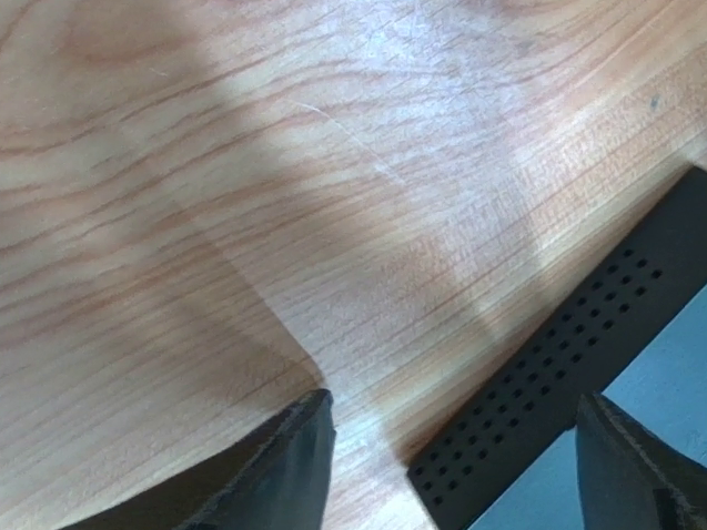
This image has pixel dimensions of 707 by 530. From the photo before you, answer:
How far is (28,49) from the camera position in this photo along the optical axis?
10.5cm

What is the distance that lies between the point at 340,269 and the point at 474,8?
5.2 centimetres

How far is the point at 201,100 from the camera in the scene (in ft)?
0.380

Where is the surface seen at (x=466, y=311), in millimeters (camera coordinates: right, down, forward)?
(25, 10, 155)

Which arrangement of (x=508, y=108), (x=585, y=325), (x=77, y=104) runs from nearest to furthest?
1. (x=77, y=104)
2. (x=508, y=108)
3. (x=585, y=325)

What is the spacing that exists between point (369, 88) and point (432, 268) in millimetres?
40

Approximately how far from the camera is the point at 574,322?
159 mm

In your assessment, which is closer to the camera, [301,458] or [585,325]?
[301,458]

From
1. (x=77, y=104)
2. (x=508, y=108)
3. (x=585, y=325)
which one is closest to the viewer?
(x=77, y=104)

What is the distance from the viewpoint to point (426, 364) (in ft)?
0.519

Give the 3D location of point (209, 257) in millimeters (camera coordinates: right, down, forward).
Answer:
(-24, -1, 129)

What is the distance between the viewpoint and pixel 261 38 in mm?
114

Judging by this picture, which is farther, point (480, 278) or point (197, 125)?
point (480, 278)

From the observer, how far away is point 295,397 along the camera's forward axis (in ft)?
0.492

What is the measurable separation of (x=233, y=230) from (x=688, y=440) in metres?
0.121

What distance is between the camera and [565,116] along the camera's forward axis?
13.9 cm

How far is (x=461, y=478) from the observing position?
161 mm

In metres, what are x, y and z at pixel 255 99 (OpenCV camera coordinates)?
(-0.015, -0.026, 0.118)

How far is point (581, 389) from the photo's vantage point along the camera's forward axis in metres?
0.151

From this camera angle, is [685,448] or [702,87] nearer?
[702,87]

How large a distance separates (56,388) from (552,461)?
0.099m

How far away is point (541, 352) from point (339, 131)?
72 millimetres

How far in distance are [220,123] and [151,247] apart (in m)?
0.024
